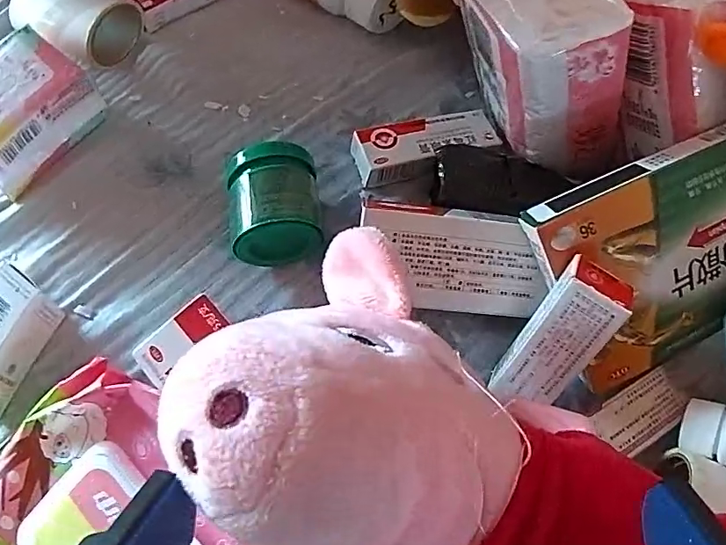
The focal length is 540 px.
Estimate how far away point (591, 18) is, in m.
0.170
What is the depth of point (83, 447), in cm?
17.3
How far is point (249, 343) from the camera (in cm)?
10.3
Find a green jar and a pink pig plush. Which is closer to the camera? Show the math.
Green jar: pixel (271, 181), depth ≈ 21.2 cm
Pink pig plush: pixel (338, 439), depth ≈ 9.7 cm
Comparison: 9.7 < 21.2
Closer: pink pig plush
